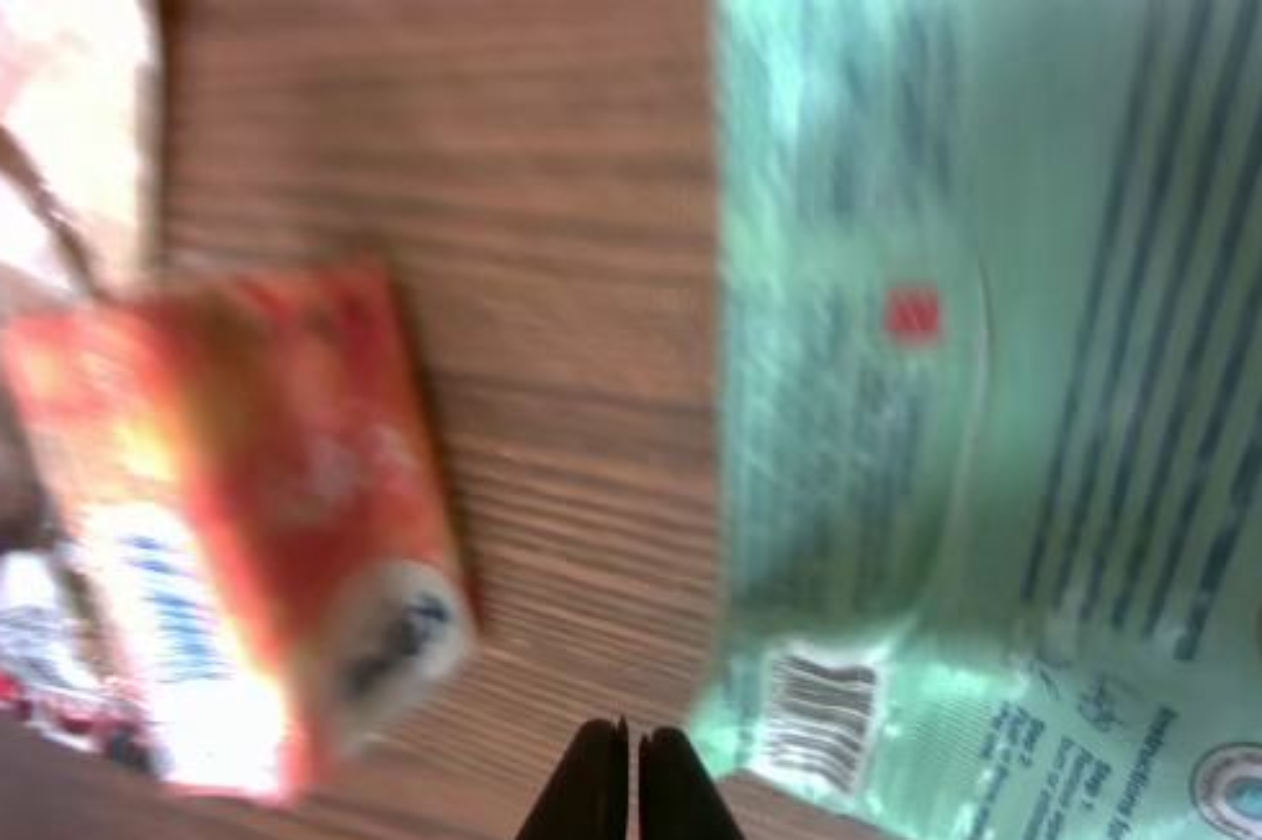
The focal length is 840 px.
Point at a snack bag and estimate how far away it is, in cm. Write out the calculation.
Position in the image: (222, 403)
Edges: (189, 292), (316, 775)
Apparent size = √((316 − 189)² + (775 − 292)²) = 499 px
Actual size ≈ 7.1 cm
Distance = focal length × actual size / apparent size = 840 × 7.1 / 499 = 12.0 cm
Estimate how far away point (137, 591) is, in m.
0.116
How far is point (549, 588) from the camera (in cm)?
15.0
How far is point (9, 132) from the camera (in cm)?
14.5
